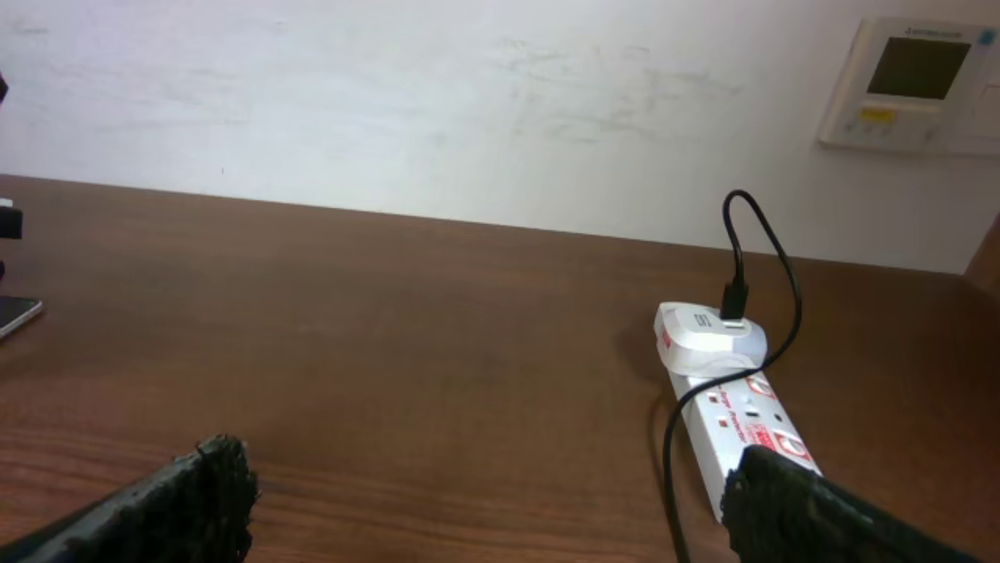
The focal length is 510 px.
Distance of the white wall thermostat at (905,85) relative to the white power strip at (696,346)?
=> 411 mm
